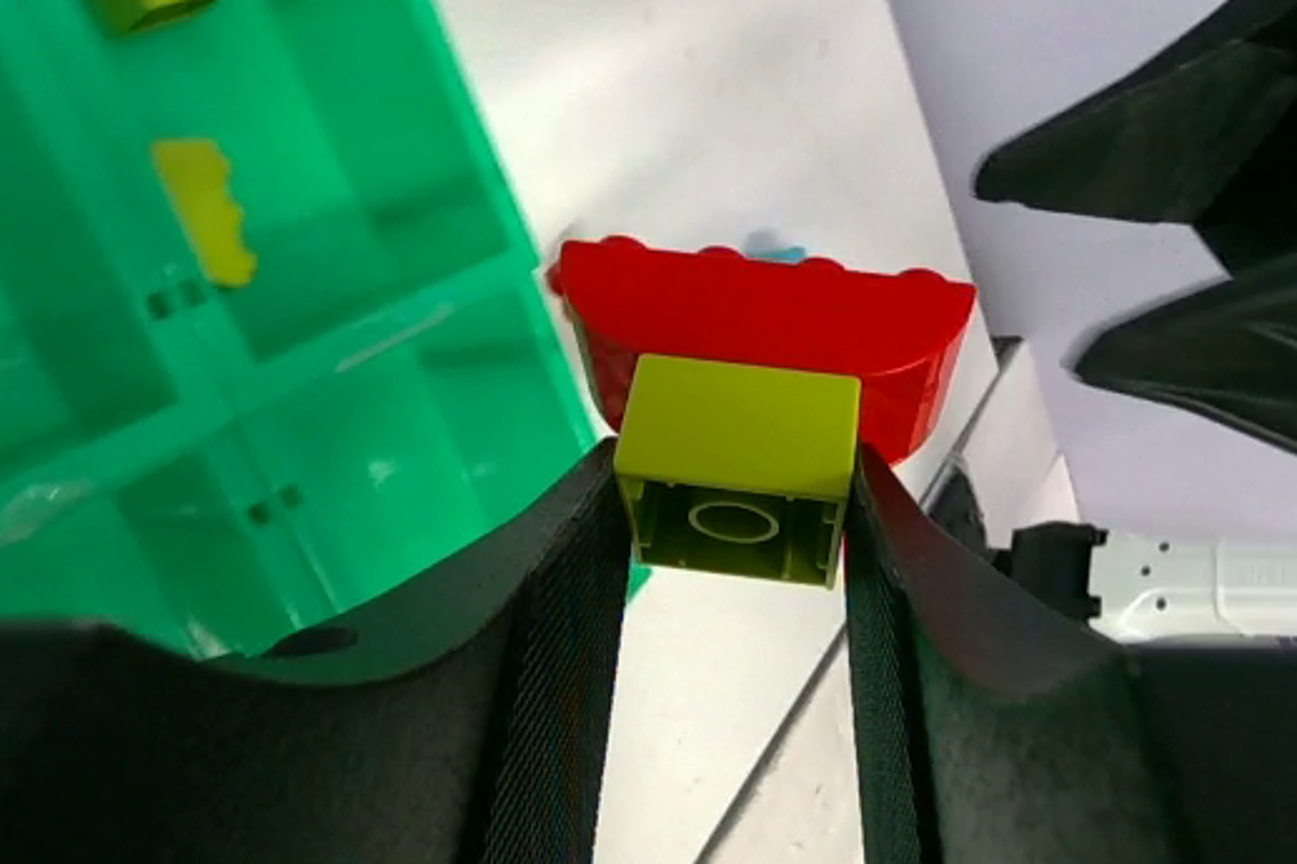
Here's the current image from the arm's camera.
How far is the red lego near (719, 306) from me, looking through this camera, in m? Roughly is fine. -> 0.14m
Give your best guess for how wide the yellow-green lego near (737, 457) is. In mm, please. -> 30mm
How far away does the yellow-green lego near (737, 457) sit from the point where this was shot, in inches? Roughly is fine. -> 5in
